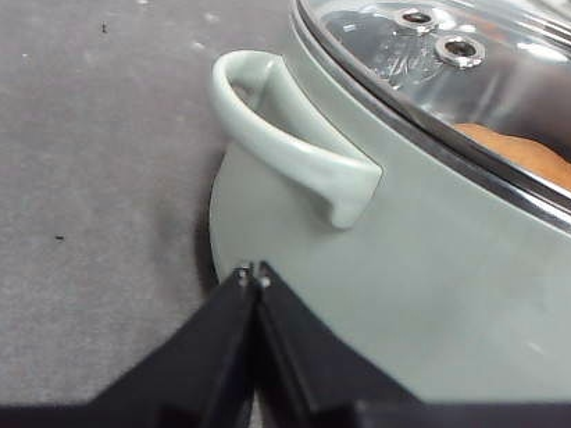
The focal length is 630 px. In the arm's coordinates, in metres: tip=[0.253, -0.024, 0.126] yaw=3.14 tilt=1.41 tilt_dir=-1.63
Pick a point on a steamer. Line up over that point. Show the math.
Steamer: at (424, 266)
Where the gripper would land: below the picture
Offset right in the picture ≈ 0.061 m
Offset up in the picture ≈ 0.048 m
Picture right, in the arm's axes = (cos(yaw), sin(yaw)) = (cos(3.14), sin(3.14)) = (-1.000, 0.002)
Picture up, in the arm's axes = (-sin(yaw), cos(yaw)) = (-0.002, -1.000)
Move = offset right × picture right + offset up × picture up = 0.061 × (-1.000, 0.002) + 0.048 × (-0.002, -1.000) = (-0.061, -0.048) m
New position = tip + move = (0.253, -0.024) + (-0.061, -0.048) = (0.192, -0.072) m
Length of the move = √((-0.061)² + (-0.048)²) = 0.078 m
Lined up before the move (within 0.02 m)? 0.078 ≥ 0.02, so no
